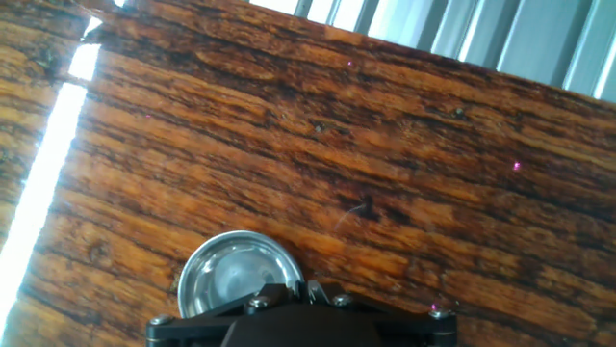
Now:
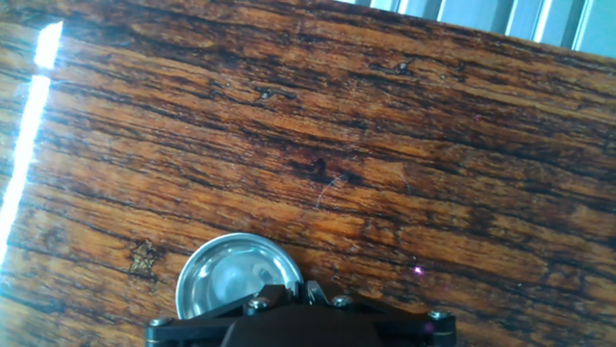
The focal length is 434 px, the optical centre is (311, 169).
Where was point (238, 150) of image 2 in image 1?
[287, 180]
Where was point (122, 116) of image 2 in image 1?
[178, 138]
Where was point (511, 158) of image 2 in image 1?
[564, 211]
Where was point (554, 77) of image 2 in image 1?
[612, 134]
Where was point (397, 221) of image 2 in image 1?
[442, 264]
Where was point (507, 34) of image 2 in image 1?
[567, 88]
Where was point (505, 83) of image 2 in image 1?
[562, 136]
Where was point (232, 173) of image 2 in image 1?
[279, 201]
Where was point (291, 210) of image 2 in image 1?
[334, 243]
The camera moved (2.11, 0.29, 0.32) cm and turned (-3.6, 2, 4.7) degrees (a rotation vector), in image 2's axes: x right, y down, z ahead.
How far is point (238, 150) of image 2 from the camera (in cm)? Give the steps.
In image 1: (287, 180)
Lens distortion: small
With the camera's turn undone = (287, 180) rotated by (3.6, -2, -4.7) degrees = (272, 155)
Parallax in x = 272 - 238 = 34 px
Pixels from centre = 272 - 311 = -39 px
Depth = (focal length × move right - pixels from centre × move ahead) / parallax = (434 × 2.11 - (-39) × 0.32) / 34 = (915.74 - (-12.48)) / 34 = 928.22 / 34 = 27.3 cm
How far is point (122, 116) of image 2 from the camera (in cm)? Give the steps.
In image 1: (178, 138)
Lens distortion: small
With the camera's turn undone = (178, 138) rotated by (3.6, -2, -4.7) degrees = (157, 122)
Parallax in x = 157 - 122 = 35 px
Pixels from centre = 157 - 311 = -154 px
Depth = (focal length × move right - pixels from centre × move ahead) / parallax = (434 × 2.11 - (-154) × 0.32) / 35 = (915.74 - (-49.28)) / 35 = 965.02 / 35 = 27.6 cm
